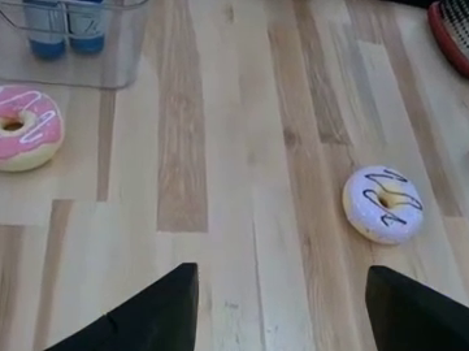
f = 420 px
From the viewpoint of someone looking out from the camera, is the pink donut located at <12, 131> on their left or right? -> left
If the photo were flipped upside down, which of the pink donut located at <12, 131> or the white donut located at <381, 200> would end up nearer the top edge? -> the white donut
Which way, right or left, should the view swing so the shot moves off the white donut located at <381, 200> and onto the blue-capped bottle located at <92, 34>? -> left
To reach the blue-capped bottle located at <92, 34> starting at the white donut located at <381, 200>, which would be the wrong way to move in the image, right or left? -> right
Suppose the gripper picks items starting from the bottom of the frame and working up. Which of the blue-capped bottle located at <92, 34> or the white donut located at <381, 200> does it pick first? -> the white donut
